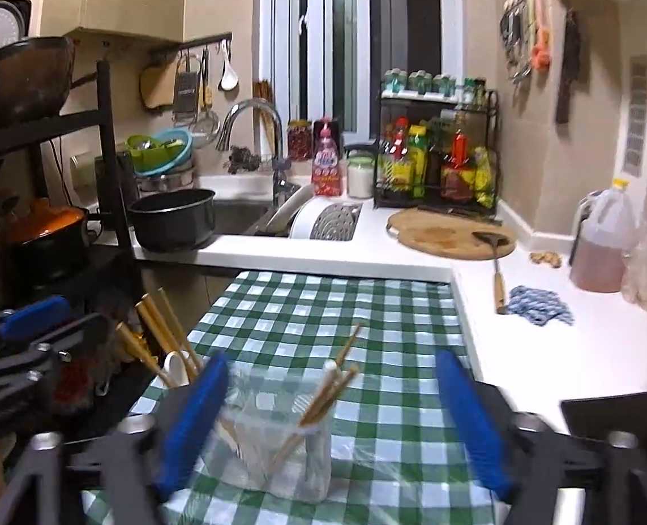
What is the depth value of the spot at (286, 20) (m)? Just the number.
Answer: 1.143
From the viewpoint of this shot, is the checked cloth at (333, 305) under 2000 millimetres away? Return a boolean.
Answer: true
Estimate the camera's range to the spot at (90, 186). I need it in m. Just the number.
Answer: 1.014
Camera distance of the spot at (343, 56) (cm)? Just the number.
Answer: 115.9
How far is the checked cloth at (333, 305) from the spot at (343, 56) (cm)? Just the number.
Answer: 99.5
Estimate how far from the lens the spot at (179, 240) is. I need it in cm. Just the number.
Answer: 76.9
